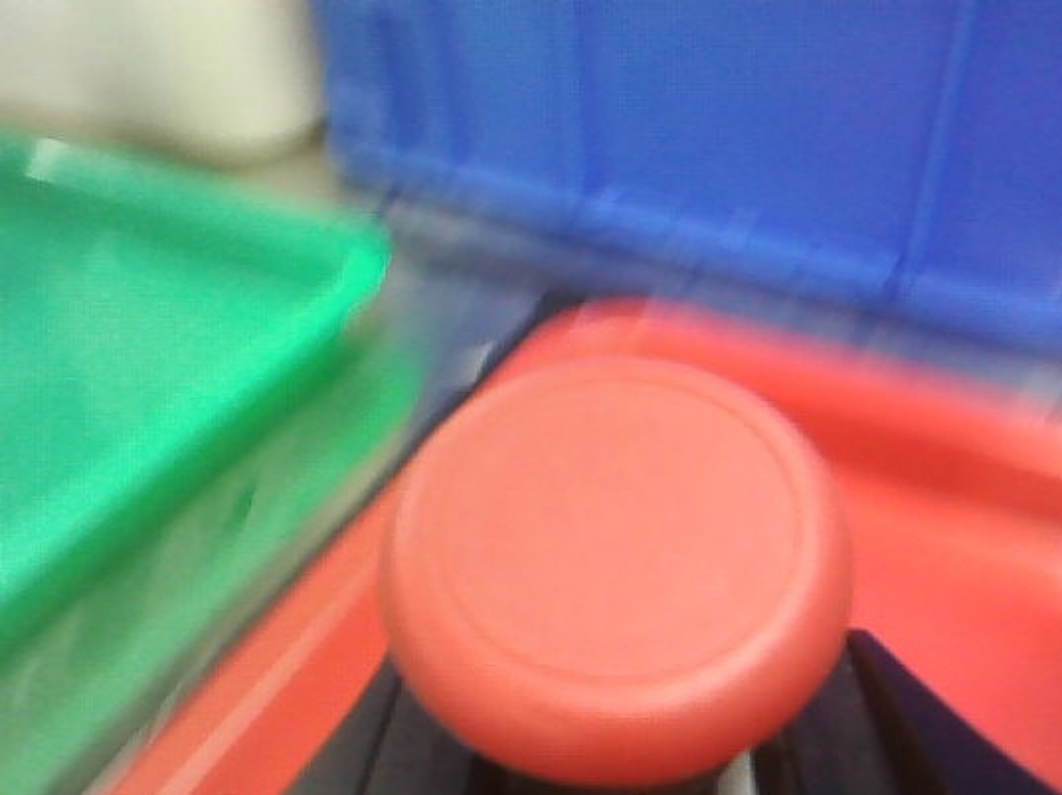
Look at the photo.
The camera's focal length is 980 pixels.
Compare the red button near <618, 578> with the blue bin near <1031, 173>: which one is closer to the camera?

the red button

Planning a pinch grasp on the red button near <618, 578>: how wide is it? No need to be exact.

4 cm

